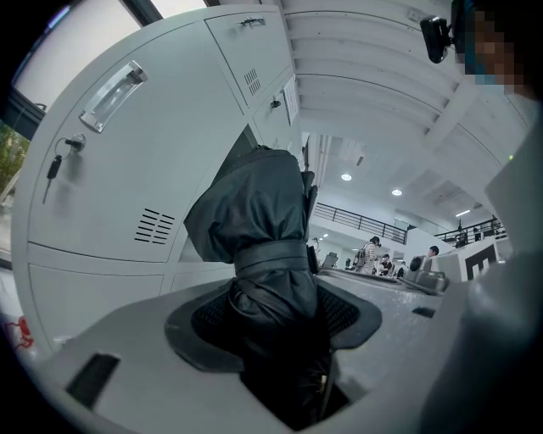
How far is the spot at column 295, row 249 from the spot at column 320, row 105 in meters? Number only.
2.02
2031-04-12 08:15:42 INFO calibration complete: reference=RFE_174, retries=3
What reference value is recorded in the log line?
RFE_174
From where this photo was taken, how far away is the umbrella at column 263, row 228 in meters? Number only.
0.10
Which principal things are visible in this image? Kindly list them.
The image shows a folded black umbrella, pale lockers with a key in one lock, a railing, ceiling lights and several people in the background.
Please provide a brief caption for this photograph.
Gripper view beside metal lockers
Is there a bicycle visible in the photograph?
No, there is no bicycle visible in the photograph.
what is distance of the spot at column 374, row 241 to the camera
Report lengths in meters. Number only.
2.50
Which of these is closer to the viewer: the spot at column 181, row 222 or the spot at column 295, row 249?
spot at column 295, row 249
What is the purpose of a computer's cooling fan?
A cooling fan moves air through the computer to carry heat away from its components and prevent overheating.
